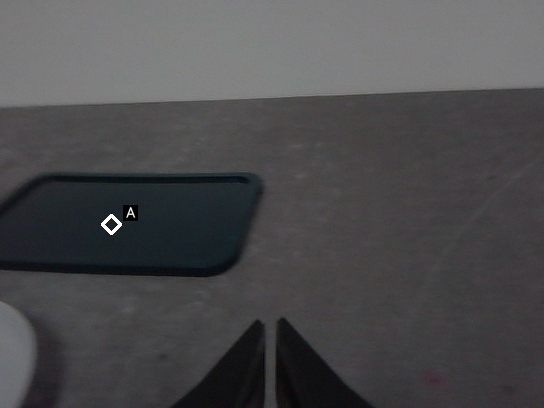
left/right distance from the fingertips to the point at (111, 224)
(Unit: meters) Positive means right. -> -0.145
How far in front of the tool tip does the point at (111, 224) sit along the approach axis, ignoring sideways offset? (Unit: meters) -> 0.272
